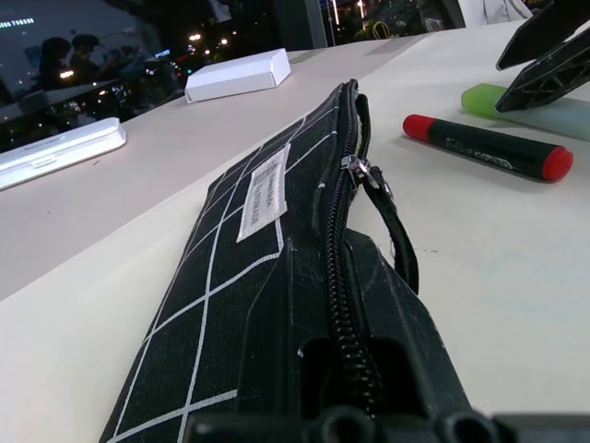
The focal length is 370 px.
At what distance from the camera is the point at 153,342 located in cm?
14.0

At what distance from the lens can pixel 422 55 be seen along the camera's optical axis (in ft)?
1.69

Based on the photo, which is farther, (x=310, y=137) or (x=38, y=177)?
(x=38, y=177)

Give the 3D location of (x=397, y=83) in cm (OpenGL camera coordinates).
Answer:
(12.0, 16.5, -41.7)

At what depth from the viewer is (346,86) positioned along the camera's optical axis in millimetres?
184

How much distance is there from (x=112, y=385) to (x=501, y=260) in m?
0.17

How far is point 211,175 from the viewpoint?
31.9cm

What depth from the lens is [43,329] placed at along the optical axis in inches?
7.65

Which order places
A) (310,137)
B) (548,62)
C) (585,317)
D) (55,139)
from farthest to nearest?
(55,139)
(548,62)
(310,137)
(585,317)

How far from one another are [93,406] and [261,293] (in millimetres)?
113

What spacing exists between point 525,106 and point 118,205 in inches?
13.07

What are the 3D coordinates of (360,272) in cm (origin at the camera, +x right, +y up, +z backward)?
(1.3, -1.0, -7.2)

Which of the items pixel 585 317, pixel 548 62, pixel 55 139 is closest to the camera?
pixel 585 317

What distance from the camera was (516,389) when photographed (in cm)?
11.1

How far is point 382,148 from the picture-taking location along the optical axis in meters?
0.28

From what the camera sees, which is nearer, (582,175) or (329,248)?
(329,248)

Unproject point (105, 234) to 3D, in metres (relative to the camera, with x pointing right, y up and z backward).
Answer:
(-0.146, -0.008, -0.277)

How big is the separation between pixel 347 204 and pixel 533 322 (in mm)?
88

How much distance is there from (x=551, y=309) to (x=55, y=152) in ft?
1.72

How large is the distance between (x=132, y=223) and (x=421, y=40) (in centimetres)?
59.4

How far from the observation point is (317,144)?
158 millimetres

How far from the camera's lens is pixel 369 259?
2.96 inches

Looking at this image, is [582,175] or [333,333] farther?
[582,175]
